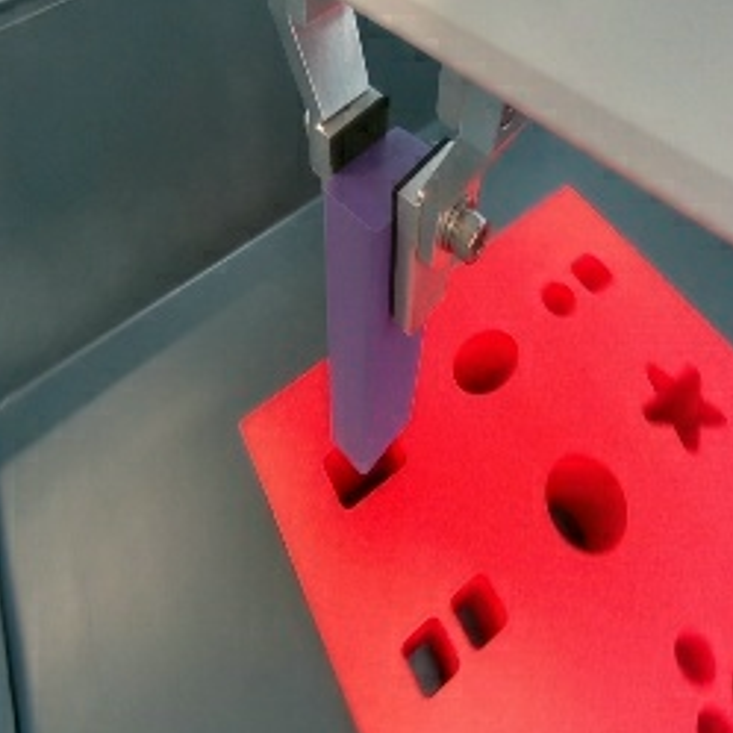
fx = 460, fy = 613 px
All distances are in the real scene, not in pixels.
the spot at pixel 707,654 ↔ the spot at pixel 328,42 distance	21.5 cm
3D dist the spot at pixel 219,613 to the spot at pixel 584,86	24.0 cm
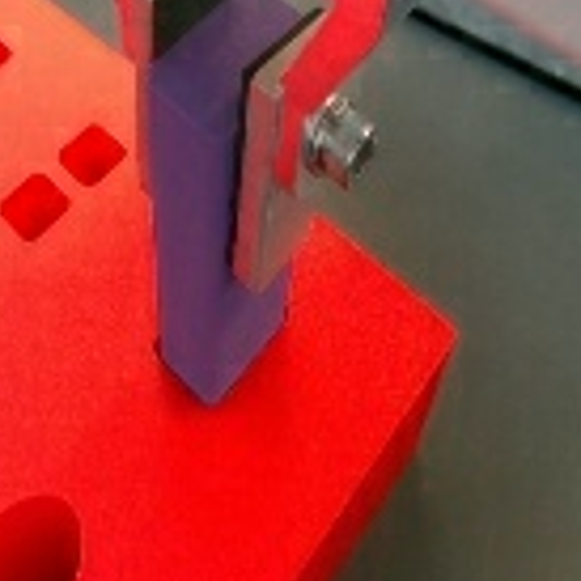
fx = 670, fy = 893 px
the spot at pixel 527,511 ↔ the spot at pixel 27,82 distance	20.5 cm
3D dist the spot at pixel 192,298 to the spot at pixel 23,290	6.4 cm
